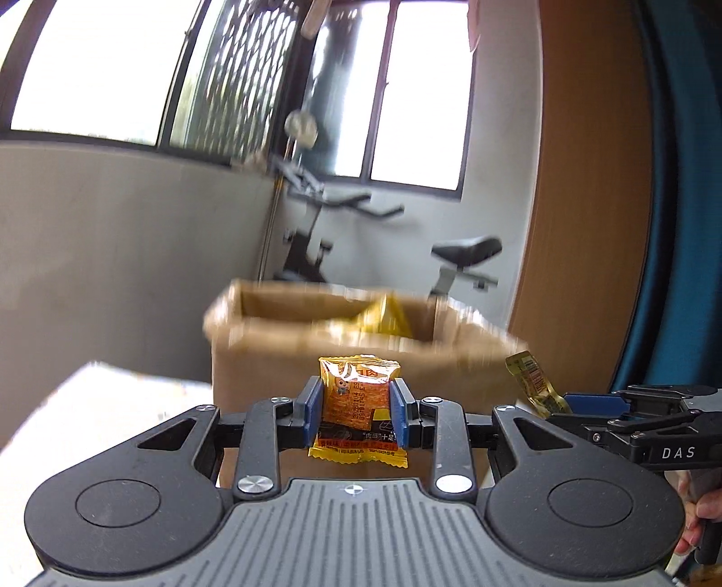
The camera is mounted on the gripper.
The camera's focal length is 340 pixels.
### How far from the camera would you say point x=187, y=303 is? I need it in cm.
131.4cm

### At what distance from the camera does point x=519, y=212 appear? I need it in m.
1.213m

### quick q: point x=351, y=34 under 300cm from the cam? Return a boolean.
True

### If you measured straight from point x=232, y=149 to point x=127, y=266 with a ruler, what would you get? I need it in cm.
89.8cm

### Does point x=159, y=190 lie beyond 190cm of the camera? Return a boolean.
False

